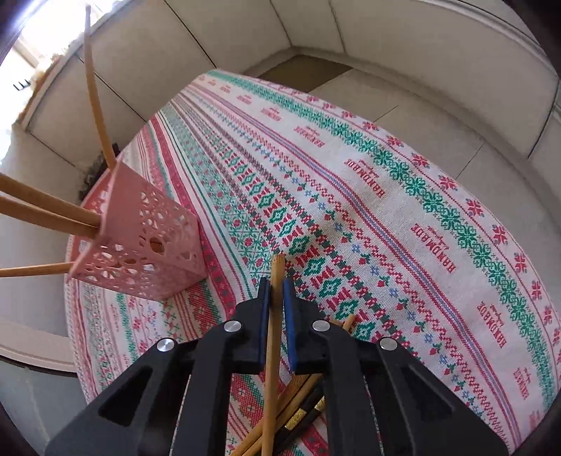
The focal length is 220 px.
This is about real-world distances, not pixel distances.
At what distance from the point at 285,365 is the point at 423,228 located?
0.127 metres

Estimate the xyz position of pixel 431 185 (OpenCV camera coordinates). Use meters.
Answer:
(0.111, -0.033, 0.123)

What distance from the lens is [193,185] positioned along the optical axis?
0.744 ft

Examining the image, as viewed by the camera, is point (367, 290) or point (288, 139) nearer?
point (367, 290)

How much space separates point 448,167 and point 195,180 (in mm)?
575

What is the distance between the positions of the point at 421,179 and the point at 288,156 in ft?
0.376

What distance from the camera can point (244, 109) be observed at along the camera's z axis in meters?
0.250

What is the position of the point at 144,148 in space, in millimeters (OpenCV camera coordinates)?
(-251, -159, 334)

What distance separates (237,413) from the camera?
0.381ft

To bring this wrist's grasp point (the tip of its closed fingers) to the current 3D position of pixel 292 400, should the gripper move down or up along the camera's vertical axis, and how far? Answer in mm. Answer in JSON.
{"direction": "down", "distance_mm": 70}

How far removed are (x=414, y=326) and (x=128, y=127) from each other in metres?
1.109

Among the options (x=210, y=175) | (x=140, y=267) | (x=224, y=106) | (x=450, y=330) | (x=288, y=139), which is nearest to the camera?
(x=450, y=330)

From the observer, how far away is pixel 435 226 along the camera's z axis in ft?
0.375

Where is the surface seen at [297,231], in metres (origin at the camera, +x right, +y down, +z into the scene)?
(0.014, -0.001, 0.150)

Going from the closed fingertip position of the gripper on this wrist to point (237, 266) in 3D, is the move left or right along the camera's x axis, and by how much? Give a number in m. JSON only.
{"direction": "left", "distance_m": 0.032}

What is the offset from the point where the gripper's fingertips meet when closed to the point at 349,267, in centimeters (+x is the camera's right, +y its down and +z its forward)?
(4.5, -1.4, 0.2)

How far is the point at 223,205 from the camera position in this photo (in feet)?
0.648

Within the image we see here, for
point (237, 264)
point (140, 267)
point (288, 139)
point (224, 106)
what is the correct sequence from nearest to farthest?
point (140, 267) < point (237, 264) < point (288, 139) < point (224, 106)

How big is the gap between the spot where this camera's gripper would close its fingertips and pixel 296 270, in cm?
2.1

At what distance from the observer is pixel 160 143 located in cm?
31.1

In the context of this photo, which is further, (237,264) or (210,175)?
(210,175)

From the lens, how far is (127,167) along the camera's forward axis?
12.7cm

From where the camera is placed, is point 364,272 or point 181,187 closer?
point 364,272

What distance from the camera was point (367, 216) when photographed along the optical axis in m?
0.138

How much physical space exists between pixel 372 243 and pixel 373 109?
2.094ft

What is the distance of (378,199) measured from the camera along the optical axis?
0.138 m

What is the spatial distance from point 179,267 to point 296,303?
0.097 meters
